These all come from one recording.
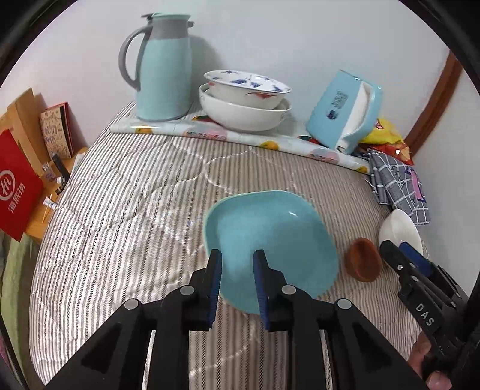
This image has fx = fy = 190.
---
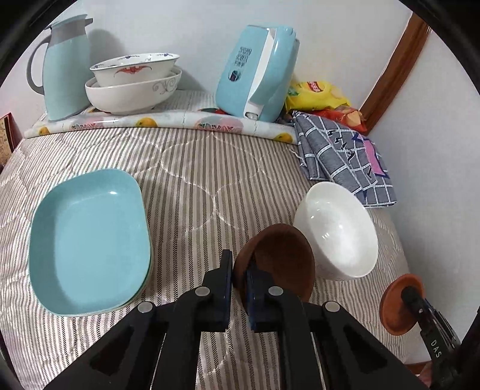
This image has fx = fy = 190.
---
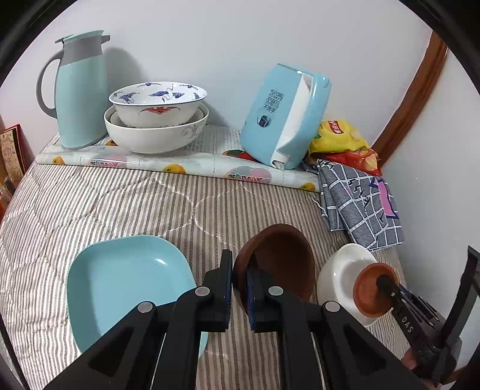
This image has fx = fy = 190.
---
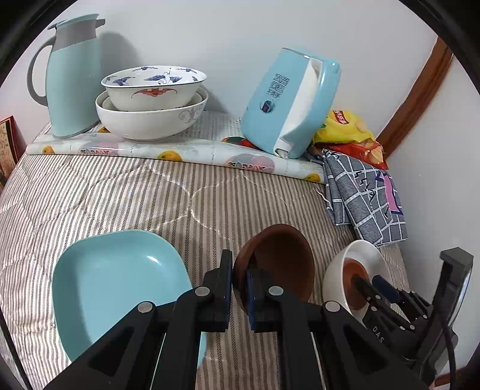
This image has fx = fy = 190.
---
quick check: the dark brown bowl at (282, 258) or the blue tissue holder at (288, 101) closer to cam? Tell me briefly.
That's the dark brown bowl.
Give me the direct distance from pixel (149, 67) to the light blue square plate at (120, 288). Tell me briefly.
It comes to 0.389 meters.
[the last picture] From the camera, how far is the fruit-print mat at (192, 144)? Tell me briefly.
About 0.270 meters from the camera.
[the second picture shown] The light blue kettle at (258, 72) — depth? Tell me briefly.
Looks like 0.246 meters.
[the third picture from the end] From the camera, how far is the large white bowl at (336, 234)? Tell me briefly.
Maybe 0.224 meters.
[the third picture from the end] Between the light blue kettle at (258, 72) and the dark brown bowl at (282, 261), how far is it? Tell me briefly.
approx 0.291 meters
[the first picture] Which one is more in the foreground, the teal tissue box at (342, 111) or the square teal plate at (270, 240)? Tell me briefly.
Pretty sure it's the square teal plate.
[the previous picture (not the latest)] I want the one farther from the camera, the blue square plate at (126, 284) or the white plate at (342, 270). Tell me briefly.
Farther: the white plate
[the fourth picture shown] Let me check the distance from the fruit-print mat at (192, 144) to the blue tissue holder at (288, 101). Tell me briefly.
Roughly 0.168 meters.
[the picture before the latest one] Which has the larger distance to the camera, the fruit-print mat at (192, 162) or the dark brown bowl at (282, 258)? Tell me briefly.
the fruit-print mat
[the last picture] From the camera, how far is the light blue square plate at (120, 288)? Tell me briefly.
The depth is 0.145 meters.
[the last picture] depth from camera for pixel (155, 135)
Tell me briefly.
0.233 meters or so.
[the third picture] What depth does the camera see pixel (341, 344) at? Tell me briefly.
Approximately 0.045 meters.
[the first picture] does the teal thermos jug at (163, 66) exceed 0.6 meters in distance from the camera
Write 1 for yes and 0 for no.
0
